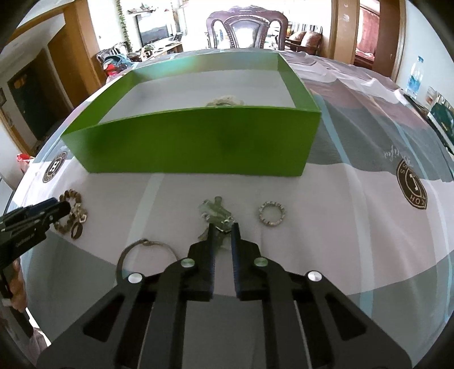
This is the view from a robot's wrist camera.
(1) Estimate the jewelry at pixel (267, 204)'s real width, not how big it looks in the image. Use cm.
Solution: approximately 2.3 centimeters
